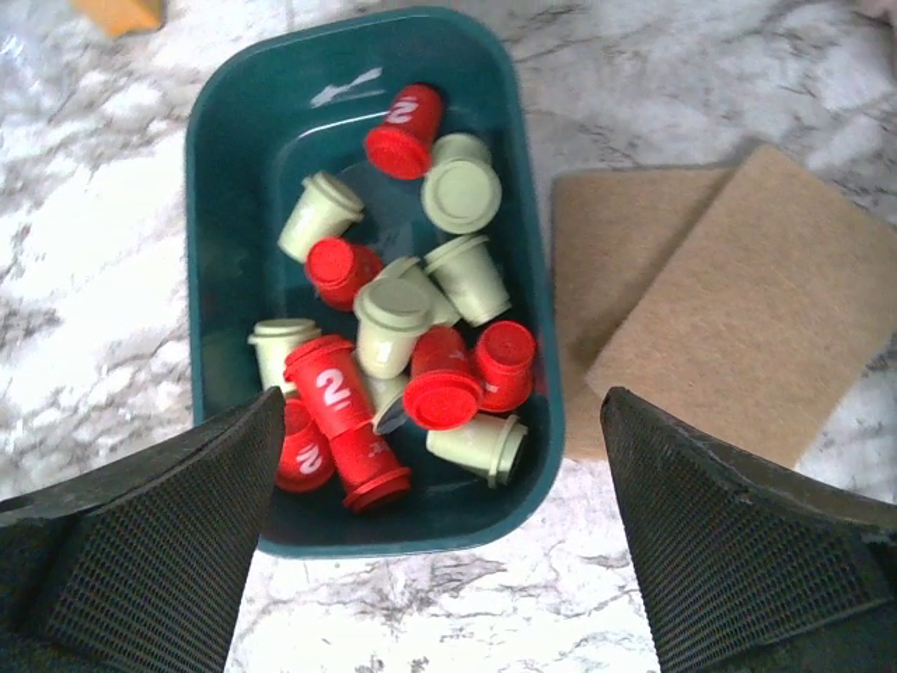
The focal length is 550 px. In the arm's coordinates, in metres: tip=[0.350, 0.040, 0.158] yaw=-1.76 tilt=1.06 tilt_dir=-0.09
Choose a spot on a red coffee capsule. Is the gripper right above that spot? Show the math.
Red coffee capsule: at (443, 393)
Spot straight below the gripper: (484, 420)
Gap right in the image: about -0.015 m
Gap up in the image: about 0.010 m
Image right, in the arm's axes = (cos(yaw), sin(yaw)) = (cos(-1.76), sin(-1.76)) = (-0.188, -0.982)
Image up, in the arm's axes = (-sin(yaw), cos(yaw)) = (0.982, -0.188)
Move = gap right * image right + gap up * image up = -0.015 * (-0.188, -0.982) + 0.010 * (0.982, -0.188) = (0.013, 0.013) m
Goal = tip + move = (0.350, 0.040) + (0.013, 0.013) = (0.363, 0.053) m
Length of the move = sqrt(0.013^2 + 0.013^2) = 0.018 m
Lined up (within 0.02 m)? 0.018 < 0.02, so yes
